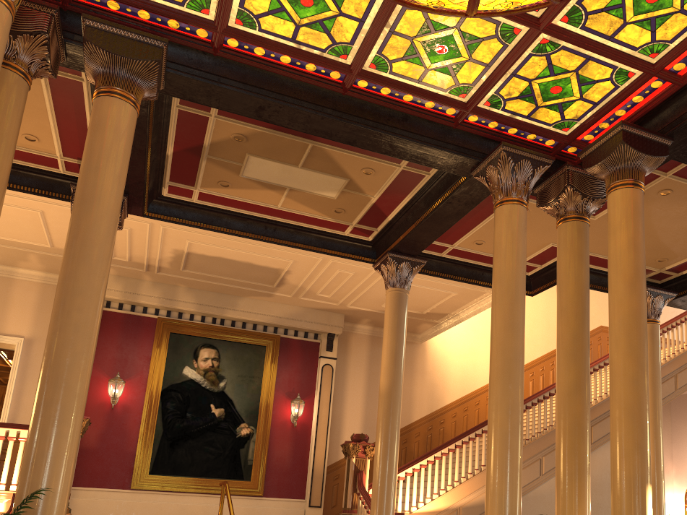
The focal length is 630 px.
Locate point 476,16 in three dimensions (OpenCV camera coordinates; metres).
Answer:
(1.07, -1.94, 5.47)

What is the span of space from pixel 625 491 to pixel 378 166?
475cm

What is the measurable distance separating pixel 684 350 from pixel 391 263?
751 centimetres

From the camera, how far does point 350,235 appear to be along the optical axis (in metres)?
9.87

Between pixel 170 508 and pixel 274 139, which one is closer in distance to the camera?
pixel 274 139

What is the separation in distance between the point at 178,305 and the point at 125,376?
68.5 inches

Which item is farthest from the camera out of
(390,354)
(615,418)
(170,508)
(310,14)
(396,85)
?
(170,508)

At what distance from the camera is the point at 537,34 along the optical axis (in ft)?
18.5

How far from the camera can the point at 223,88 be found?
641 cm

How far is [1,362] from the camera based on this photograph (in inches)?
558

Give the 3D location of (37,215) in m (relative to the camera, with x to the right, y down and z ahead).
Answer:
(-4.77, -0.60, 10.55)

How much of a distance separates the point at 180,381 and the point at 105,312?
201cm

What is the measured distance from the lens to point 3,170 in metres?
5.31

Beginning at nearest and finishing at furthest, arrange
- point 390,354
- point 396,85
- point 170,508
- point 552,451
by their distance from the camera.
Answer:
point 396,85, point 390,354, point 552,451, point 170,508

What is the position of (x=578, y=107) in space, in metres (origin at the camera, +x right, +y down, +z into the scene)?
(2.37, -1.51, 6.54)

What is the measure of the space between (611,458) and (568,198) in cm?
296

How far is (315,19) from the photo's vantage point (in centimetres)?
587

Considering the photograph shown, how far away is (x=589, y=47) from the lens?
225 inches

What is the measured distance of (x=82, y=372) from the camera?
490 centimetres

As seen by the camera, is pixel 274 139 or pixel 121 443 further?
pixel 121 443

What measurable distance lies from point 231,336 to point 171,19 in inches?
328

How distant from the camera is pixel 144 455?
12128 mm

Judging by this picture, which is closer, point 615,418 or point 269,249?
point 615,418
